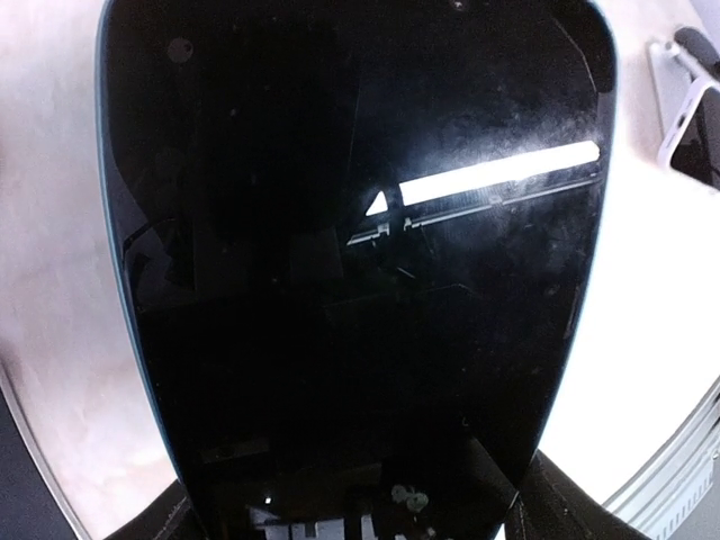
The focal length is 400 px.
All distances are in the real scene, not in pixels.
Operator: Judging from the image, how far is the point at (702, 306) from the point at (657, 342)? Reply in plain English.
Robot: Looks like 3.2 in.
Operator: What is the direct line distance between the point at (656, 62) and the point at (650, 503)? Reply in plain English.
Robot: Around 15.1 in.
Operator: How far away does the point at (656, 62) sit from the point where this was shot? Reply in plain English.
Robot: I'd say 9.6 in.
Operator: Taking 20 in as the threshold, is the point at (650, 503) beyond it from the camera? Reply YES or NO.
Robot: NO.
